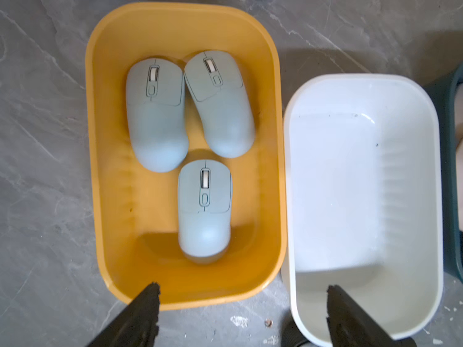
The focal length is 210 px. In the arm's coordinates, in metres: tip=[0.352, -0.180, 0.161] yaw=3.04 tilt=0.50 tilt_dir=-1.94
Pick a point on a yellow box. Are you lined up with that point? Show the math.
Yellow box: at (91, 96)
Where the gripper would land: (222, 232)
Offset right in the image: about -0.107 m
Offset up in the image: about 0.117 m
Image right, in the arm's axes = (cos(yaw), sin(yaw)) = (cos(3.04), sin(3.04)) = (-0.995, 0.101)
Image up, in the arm's axes = (-sin(yaw), cos(yaw)) = (-0.101, -0.995)
Move = offset right * image right + offset up * image up = -0.107 * (-0.995, 0.101) + 0.117 * (-0.101, -0.995) = (0.095, -0.127) m
New position = tip + move = (0.352, -0.180) + (0.095, -0.127) = (0.447, -0.307) m
Length of the move = sqrt(0.095^2 + (-0.127)^2) = 0.159 m
Lined up (within 0.02 m)? 0.159 >= 0.02, so no
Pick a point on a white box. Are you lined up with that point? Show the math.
White box: at (357, 179)
Where the gripper would land: (222, 232)
Offset right in the image: about 0.176 m
Offset up in the image: about 0.050 m
Image right, in the arm's axes = (cos(yaw), sin(yaw)) = (cos(3.04), sin(3.04)) = (-0.995, 0.101)
Image up, in the arm's axes = (-sin(yaw), cos(yaw)) = (-0.101, -0.995)
Move = offset right * image right + offset up * image up = 0.176 * (-0.995, 0.101) + 0.050 * (-0.101, -0.995) = (-0.180, -0.032) m
New position = tip + move = (0.352, -0.180) + (-0.180, -0.032) = (0.172, -0.212) m
Length of the move = sqrt((-0.180)^2 + (-0.032)^2) = 0.183 m
Lined up (within 0.02 m)? 0.183 >= 0.02, so no
